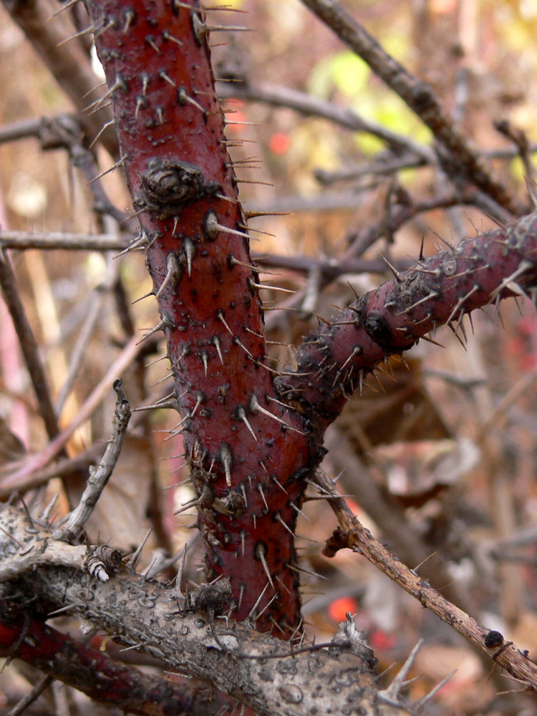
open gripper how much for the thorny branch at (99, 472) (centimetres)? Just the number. 0.4
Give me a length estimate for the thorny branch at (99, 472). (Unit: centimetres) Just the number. 2.8
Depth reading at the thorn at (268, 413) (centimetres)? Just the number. 13.1
